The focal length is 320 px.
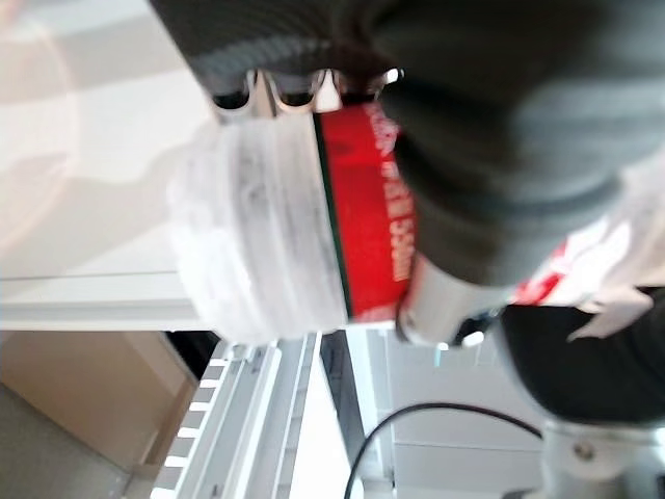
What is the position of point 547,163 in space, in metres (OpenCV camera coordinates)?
(0.031, -0.016, 0.049)

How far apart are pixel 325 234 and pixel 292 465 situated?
12.35 inches

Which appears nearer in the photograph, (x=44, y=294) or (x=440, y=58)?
(x=440, y=58)

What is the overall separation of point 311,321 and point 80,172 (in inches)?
11.91

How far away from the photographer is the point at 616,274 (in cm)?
10.0

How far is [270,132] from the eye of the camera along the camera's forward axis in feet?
0.281

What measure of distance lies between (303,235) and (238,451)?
0.331 metres

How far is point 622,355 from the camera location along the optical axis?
0.147m

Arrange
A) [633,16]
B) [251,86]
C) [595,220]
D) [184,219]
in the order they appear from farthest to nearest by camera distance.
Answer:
[251,86] > [184,219] > [595,220] > [633,16]

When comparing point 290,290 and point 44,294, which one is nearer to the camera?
point 290,290

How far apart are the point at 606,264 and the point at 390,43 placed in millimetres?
91

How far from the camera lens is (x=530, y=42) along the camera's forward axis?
0.132 ft

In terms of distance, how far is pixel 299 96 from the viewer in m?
0.119

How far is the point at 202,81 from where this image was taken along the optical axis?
0.092 metres

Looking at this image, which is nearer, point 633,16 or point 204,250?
point 633,16

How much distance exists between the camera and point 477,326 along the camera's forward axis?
91 mm

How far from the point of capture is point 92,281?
0.364 metres

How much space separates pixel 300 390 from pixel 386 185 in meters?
0.349

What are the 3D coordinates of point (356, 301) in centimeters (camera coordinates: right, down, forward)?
(0.5, 1.0, 9.6)

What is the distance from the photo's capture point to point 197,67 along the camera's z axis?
8.1cm

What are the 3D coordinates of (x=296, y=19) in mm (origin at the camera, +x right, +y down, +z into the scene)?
(-8, -48, 63)

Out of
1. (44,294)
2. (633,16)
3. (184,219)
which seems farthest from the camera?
(44,294)
